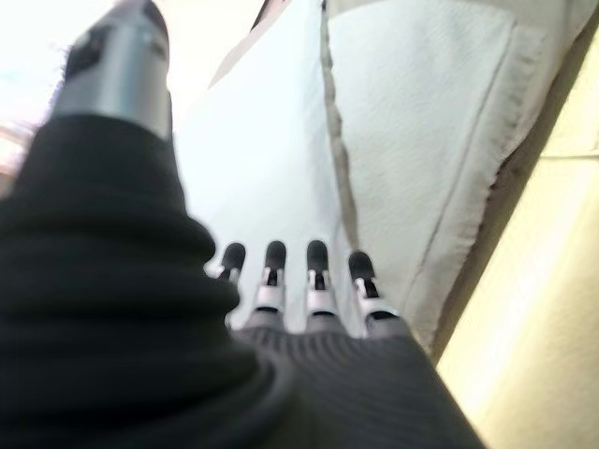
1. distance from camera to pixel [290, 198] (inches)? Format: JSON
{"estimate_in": 18.5}
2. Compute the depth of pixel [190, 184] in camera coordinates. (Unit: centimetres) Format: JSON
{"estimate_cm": 81.7}
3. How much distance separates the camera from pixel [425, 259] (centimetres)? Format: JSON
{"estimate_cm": 43.0}
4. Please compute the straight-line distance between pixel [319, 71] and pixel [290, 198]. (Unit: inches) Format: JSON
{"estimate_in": 9.4}
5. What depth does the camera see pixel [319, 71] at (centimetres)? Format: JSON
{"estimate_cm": 49.7}
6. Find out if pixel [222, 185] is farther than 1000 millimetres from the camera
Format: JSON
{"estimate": false}
